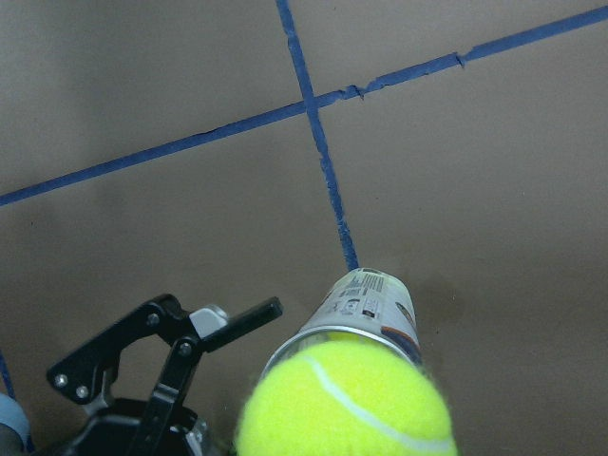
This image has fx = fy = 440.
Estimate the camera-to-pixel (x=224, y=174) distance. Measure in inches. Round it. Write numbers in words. sixteen inches
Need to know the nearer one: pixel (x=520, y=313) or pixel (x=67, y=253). pixel (x=520, y=313)
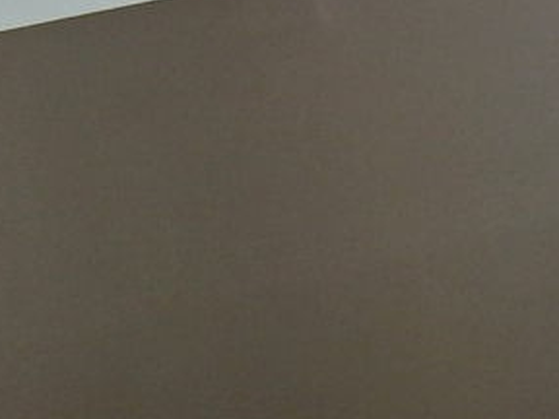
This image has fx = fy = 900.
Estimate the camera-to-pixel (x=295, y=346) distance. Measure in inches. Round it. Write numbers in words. fifteen inches
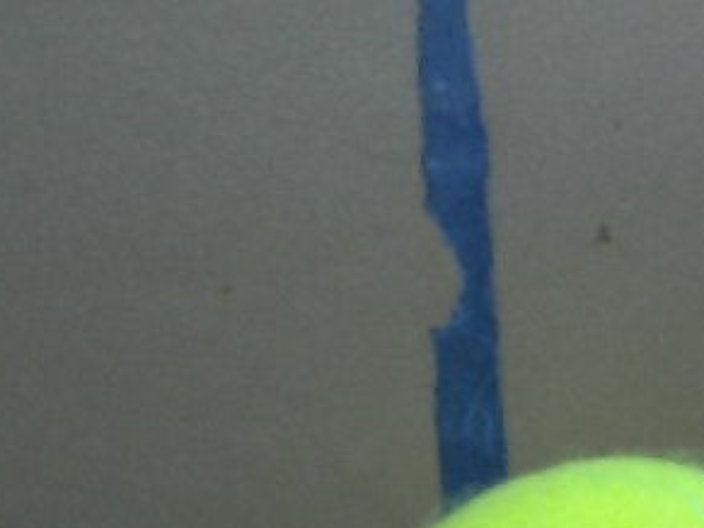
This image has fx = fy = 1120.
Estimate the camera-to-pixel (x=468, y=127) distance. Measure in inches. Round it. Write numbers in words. six inches
